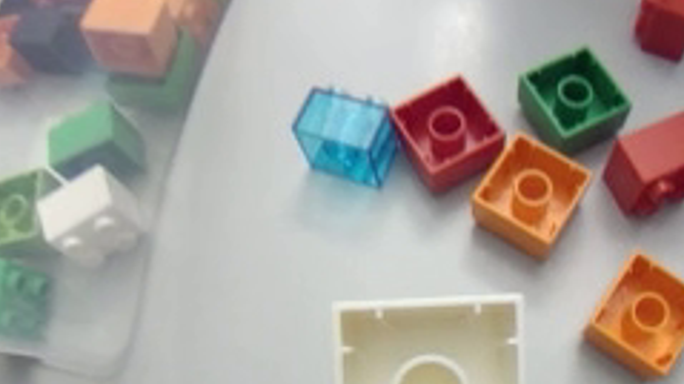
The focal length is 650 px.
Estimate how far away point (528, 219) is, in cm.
22.9
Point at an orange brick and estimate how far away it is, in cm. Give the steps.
Pixel: (525, 199)
Edges: (490, 171), (568, 218)
Span in pixels = sqrt((568 - 490)^2 + (218 - 171)^2) = 91 px
True span: about 3.4 cm
Distance from the camera = focal length * true span / span in pixels = 650 * 3.4 / 91 = 24.3 cm
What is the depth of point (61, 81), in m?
0.16
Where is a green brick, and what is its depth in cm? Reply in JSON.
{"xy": [576, 107], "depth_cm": 23.2}
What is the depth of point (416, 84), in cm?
26.3
